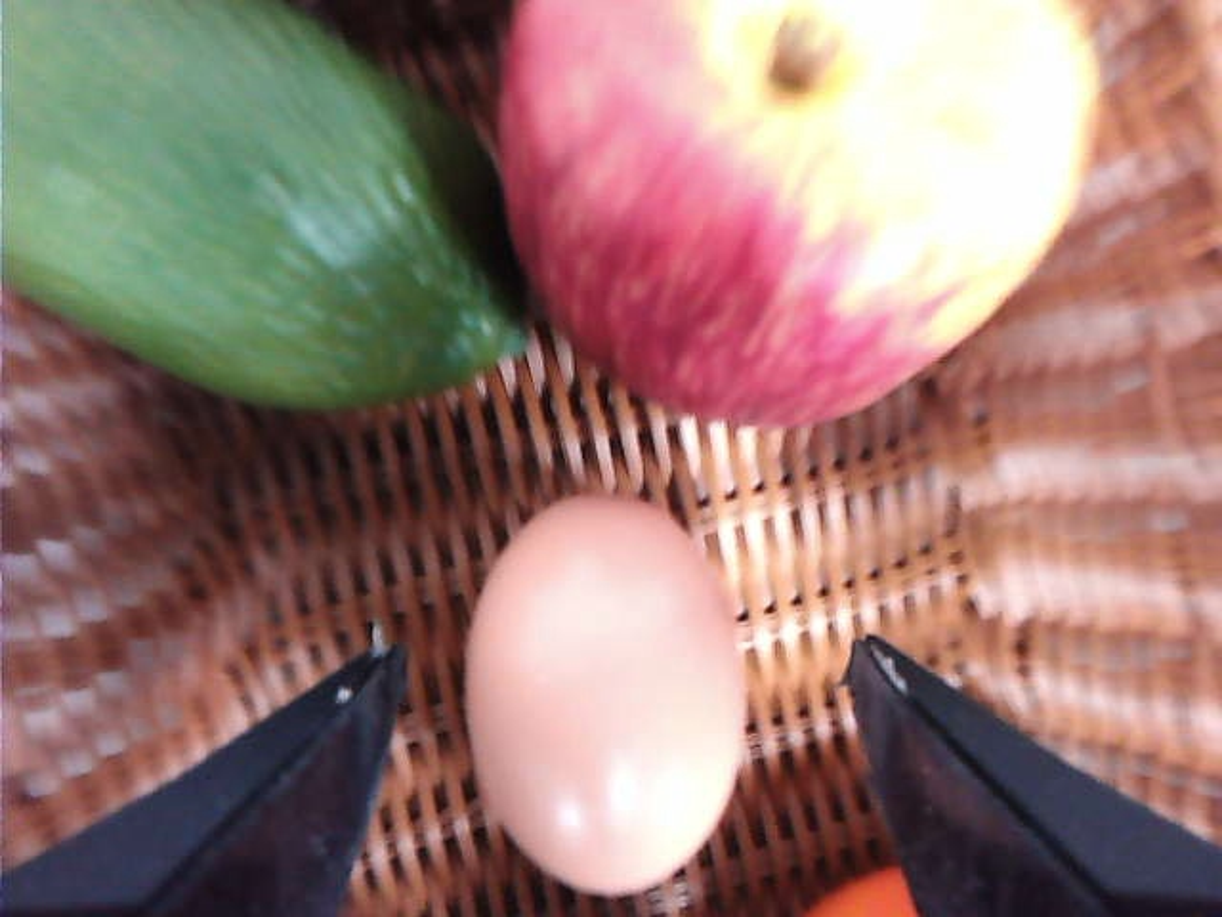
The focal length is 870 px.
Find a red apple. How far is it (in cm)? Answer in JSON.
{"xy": [774, 201], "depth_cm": 8.4}
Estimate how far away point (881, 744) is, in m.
0.112
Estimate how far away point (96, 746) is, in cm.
12.5
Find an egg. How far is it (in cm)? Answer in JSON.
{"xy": [604, 660], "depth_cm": 11.9}
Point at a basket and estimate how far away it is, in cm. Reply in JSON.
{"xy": [1012, 520], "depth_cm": 15.0}
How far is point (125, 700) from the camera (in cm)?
13.0
